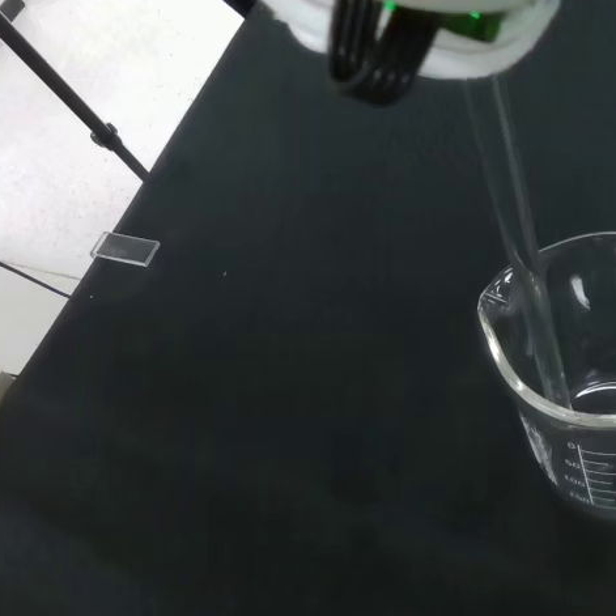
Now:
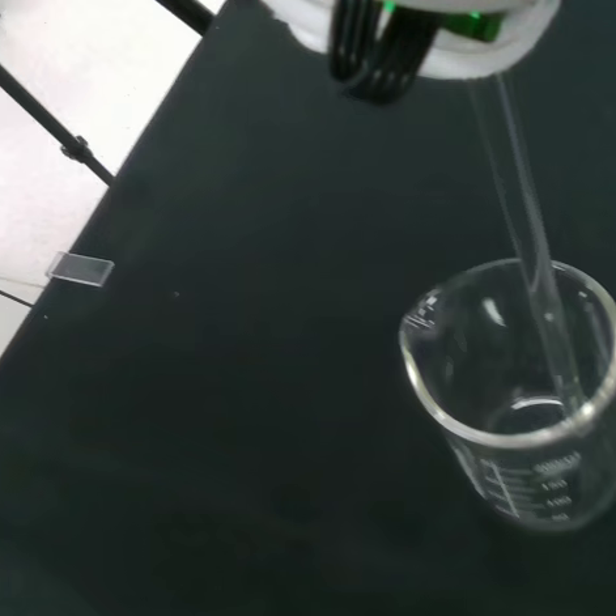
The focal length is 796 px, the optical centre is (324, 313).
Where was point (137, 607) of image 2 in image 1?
[190, 589]
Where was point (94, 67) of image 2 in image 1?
[120, 57]
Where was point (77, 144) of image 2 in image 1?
[107, 131]
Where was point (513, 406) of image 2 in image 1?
[587, 389]
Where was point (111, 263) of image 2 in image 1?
[157, 243]
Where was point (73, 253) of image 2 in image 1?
[118, 233]
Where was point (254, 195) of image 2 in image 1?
[304, 175]
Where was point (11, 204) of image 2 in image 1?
[36, 193]
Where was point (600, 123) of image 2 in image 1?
out of view
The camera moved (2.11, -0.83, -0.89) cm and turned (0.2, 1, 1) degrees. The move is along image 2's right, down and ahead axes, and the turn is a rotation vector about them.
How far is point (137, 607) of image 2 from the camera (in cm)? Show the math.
In image 1: (190, 589)
Lens distortion: small
With the camera's turn undone = (190, 589) rotated by (-0.2, -1, -1) degrees = (180, 595)
Shift in x = 180 - 137 = 43 px
Pixels from centre = 180 - 324 = -144 px
Depth = (focal length * move right - pixels from centre * move ahead) / shift = (796 * 2.11 - (-144) * (-0.89)) / 43 = (1679.56 - 128.16) / 43 = 1551.4 / 43 = 36.1 cm
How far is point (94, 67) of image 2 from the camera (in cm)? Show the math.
In image 1: (120, 57)
Lens distortion: small
With the camera's turn undone = (120, 57) rotated by (-0.2, -1, -1) degrees = (101, 63)
Shift in x = 101 - 94 = 7 px, too small to triangulate
Estimated depth: about 202.5 cm
